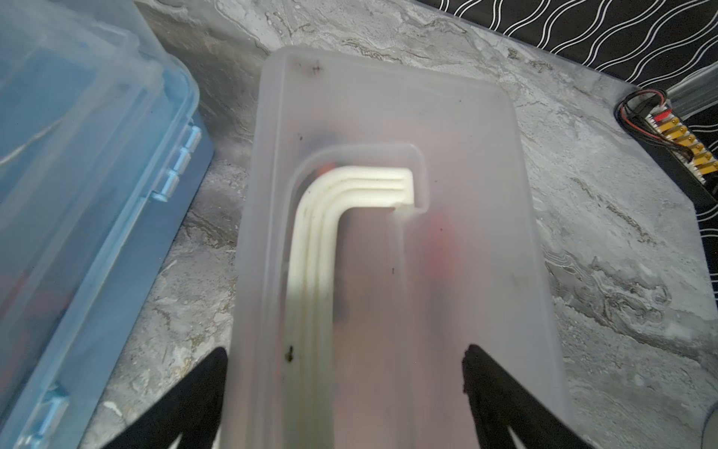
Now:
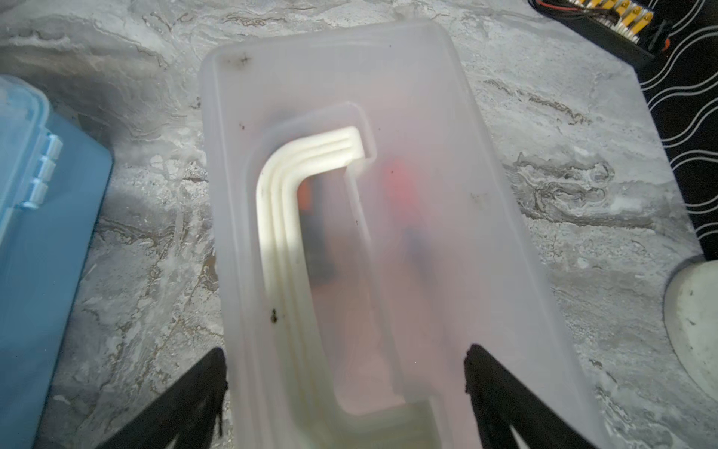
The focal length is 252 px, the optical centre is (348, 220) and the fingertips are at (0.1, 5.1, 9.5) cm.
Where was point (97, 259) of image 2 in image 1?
[178, 255]
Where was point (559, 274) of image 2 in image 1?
[618, 387]
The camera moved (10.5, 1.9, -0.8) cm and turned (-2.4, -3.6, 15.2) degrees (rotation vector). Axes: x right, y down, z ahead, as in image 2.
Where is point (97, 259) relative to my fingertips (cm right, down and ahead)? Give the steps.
Match in image 1: (178, 255)
Lens distortion: small
Without the rotation = (178, 255) rotated by (2.4, 3.6, -15.2) degrees = (214, 283)
Disparity in x = 214 - 97 = 117 px
Pixels from centre = 214 - 348 = -134 px
Depth = (focal length · move right - pixels from centre · move ahead) / disparity = (252 · 10.5 - (-134) · (-0.8)) / 117 = (2646 - 107.2) / 117 = 2538.8 / 117 = 21.7 cm
Right of the camera ≈ -21.7 cm
Down from the camera ≈ 3.1 cm
Offset = (right, down, depth) - fingertips = (-21.7, 3.1, 21.7) - (0.1, 5.1, 9.5) = (-21.8, -2.0, 12.2) cm
Would closing now pinch that exact spot? no
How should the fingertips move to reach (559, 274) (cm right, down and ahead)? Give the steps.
Match in image 1: (618, 387)
Lens distortion: small
Without the rotation = (618, 387) rotated by (2.4, 3.6, -15.2) degrees = (684, 303)
Disparity in x = 684 - 559 = 125 px
Pixels from centre = 684 - 348 = 336 px
Depth = (focal length · move right - pixels from centre · move ahead) / disparity = (252 · 10.5 - 336 · (-0.8)) / 125 = (2646 - (-268.8)) / 125 = 2914.8 / 125 = 23.3 cm
Right of the camera ≈ 19.6 cm
Down from the camera ≈ 4.7 cm
Offset = (right, down, depth) - fingertips = (19.6, 4.7, 23.3) - (0.1, 5.1, 9.5) = (19.5, -0.4, 13.8) cm
Would closing now pinch that exact spot? no
